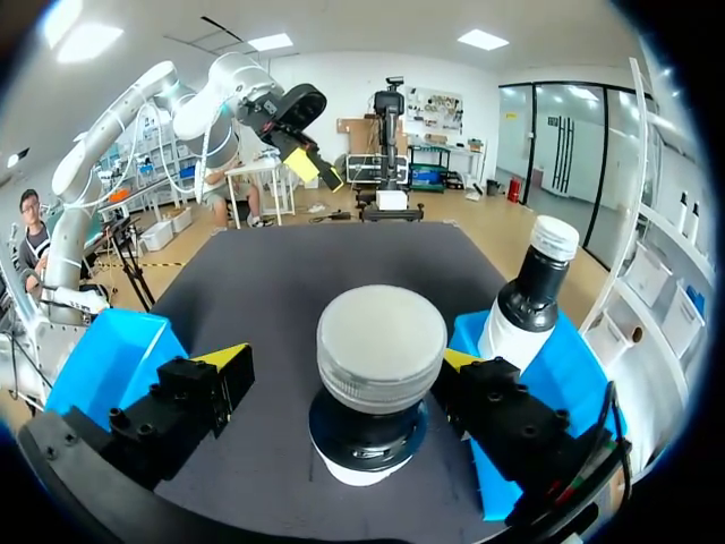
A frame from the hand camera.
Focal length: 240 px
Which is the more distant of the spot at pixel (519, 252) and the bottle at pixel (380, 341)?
the spot at pixel (519, 252)
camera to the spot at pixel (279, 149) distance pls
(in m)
about 0.26 meters
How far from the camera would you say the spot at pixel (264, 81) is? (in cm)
about 29 centimeters
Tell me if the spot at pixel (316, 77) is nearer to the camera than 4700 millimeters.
yes
